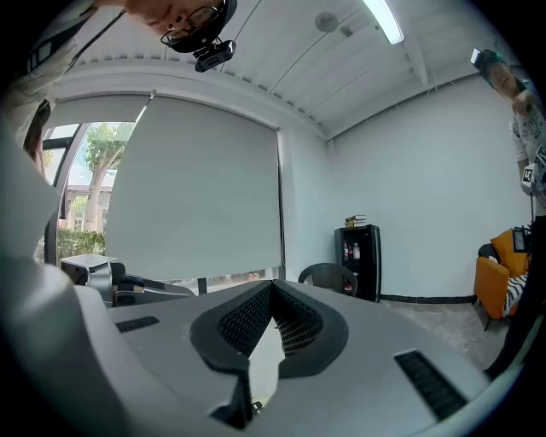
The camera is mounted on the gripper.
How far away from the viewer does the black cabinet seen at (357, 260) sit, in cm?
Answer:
135.6 cm
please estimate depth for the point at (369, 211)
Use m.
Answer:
1.674 m
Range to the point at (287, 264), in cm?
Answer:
151.4 cm
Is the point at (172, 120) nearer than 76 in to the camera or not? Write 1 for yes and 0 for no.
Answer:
1
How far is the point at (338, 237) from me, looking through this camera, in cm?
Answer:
152.8 cm
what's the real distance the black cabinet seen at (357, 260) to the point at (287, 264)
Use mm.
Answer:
876 mm
